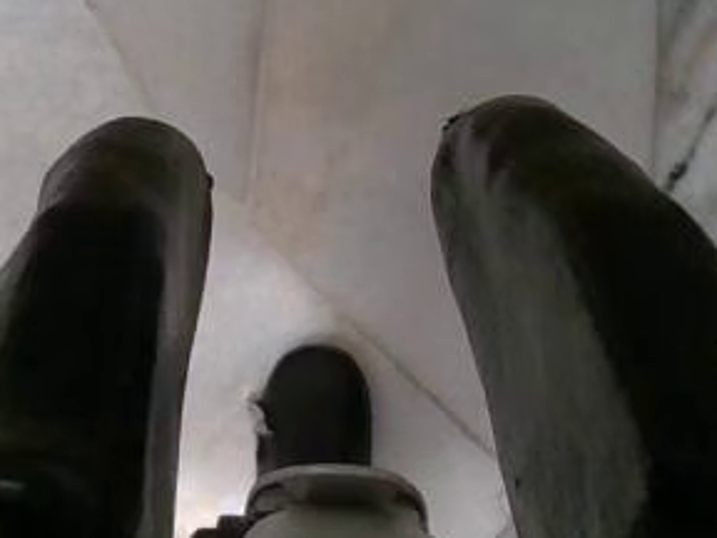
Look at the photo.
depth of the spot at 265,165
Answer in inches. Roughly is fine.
About 26 inches from the camera.
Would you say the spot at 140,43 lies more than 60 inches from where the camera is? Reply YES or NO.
NO
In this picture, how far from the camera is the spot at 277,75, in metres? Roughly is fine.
That's 0.65 metres.
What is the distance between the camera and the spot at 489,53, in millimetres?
660 millimetres or so.
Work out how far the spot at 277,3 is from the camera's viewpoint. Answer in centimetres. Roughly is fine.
Depth: 65 centimetres.
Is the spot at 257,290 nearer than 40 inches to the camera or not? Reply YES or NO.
YES
